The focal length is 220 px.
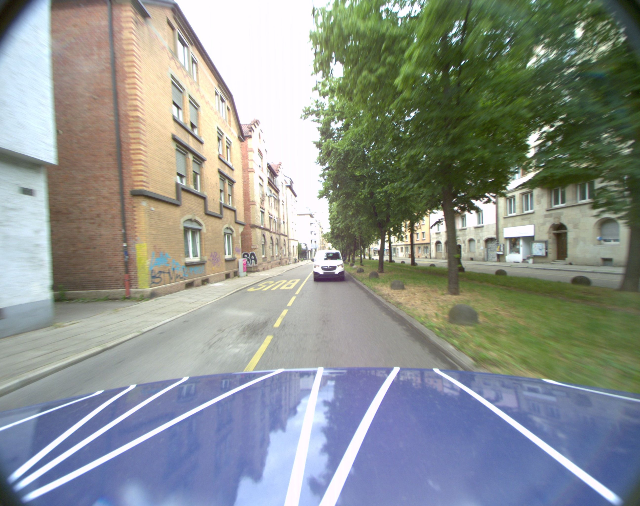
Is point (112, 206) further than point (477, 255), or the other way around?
point (477, 255)

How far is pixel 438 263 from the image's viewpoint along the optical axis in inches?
1155

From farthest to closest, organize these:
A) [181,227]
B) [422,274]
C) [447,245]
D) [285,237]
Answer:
1. [285,237]
2. [422,274]
3. [181,227]
4. [447,245]

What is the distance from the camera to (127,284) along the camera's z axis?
827 cm

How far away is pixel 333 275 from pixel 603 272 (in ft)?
51.1

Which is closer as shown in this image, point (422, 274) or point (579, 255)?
point (422, 274)

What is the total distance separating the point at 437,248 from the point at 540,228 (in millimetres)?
19043

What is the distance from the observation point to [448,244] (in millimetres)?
6188

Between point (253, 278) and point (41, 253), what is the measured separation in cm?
1128

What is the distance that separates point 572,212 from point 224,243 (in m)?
25.3

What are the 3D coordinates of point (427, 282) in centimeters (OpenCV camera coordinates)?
(468, 120, 992)

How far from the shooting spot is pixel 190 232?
11681 millimetres

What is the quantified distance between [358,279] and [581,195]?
18.4 metres

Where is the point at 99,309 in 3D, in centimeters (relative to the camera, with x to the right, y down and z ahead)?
(-760, 184, 770)

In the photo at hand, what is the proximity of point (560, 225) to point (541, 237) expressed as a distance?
1.55 meters

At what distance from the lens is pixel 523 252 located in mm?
21228

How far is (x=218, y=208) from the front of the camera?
14.1m

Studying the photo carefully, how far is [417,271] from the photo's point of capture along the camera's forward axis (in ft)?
54.4

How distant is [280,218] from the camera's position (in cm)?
3326

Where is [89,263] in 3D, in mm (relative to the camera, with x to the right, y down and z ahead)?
(-8554, 280, 8297)

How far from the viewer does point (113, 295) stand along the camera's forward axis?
824 cm

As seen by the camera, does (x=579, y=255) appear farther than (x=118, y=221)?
Yes

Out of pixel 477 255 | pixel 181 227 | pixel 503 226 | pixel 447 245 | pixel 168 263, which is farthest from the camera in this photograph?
pixel 477 255
